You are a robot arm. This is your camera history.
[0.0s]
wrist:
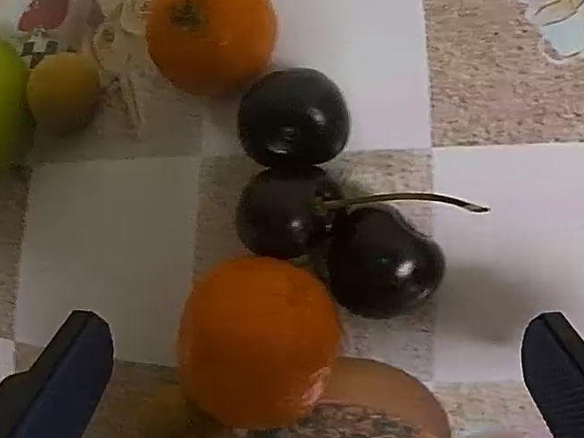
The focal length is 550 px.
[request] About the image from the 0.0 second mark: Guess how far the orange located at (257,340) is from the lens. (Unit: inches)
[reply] 4.2 inches.
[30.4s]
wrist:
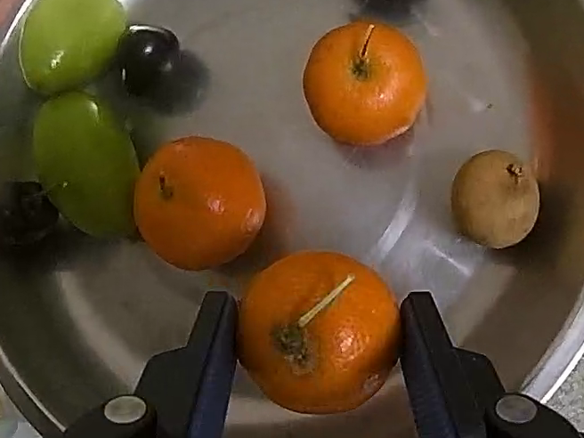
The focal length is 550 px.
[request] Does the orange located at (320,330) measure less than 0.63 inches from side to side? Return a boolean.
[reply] False
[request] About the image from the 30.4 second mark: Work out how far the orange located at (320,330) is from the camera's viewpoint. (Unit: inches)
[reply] 4.1 inches.
